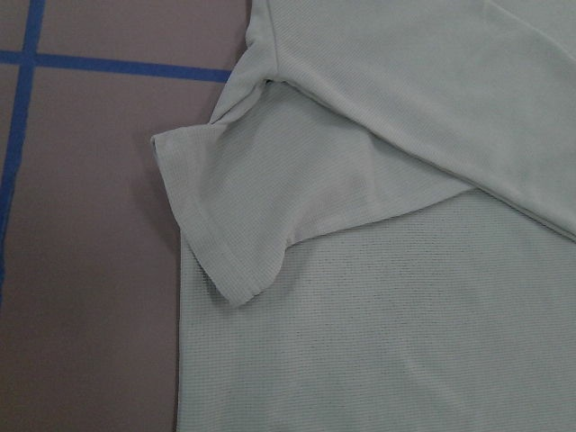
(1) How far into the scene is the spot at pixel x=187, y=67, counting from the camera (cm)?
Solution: 29.5
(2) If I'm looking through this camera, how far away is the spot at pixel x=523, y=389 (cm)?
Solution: 28.5
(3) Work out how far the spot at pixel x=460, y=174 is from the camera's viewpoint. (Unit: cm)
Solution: 30.6
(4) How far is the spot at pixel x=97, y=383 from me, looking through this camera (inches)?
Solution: 9.6
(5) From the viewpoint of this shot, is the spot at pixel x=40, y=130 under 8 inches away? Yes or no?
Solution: no
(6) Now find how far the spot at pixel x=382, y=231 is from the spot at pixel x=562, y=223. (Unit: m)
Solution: 0.145
